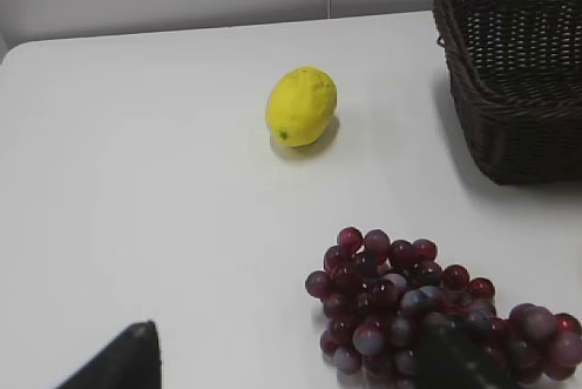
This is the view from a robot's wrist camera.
Does the lemon measure less than 8 centimetres from side to side? Write 1 for yes and 0 for no.
=> 1
How far away from the viewer does the lemon sit?
=> About 46.0 centimetres from the camera.
